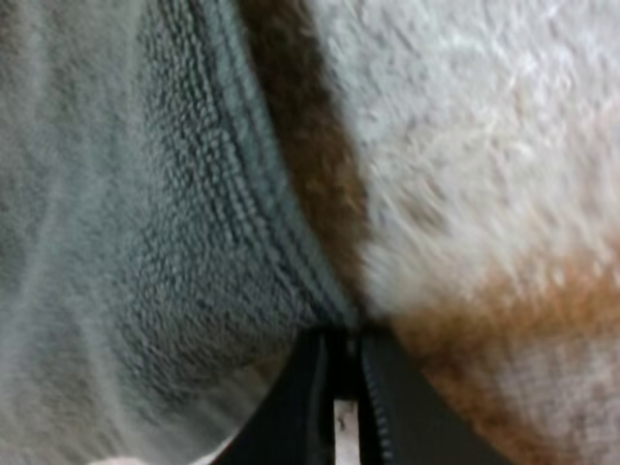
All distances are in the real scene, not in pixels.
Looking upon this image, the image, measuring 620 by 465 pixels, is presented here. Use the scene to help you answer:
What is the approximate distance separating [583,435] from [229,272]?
0.238 feet

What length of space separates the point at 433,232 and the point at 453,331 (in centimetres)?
1.8

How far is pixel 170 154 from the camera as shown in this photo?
122mm

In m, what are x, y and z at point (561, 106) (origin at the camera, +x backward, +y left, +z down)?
(-0.089, -0.037, -0.020)

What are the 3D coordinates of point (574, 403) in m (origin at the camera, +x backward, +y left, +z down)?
(-0.097, -0.042, 0.026)

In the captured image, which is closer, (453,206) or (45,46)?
(453,206)

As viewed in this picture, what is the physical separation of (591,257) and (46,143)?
127mm

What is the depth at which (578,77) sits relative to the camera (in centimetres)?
8.7

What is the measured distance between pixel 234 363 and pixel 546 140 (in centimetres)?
8.2

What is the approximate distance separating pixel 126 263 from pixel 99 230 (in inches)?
0.47

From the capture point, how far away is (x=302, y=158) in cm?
11.5

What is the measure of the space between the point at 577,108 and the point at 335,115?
41mm

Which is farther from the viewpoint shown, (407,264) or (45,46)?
(45,46)

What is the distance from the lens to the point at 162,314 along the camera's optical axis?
0.138 metres

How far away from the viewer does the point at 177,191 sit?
0.123 m

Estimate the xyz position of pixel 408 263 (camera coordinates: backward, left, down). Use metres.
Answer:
(-0.106, -0.016, 0.004)

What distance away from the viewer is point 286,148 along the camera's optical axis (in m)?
0.116

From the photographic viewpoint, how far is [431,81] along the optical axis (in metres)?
0.099

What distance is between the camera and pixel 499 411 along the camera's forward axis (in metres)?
0.104

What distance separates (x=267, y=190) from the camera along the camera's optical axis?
0.115 m

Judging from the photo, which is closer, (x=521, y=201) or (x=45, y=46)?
(x=521, y=201)
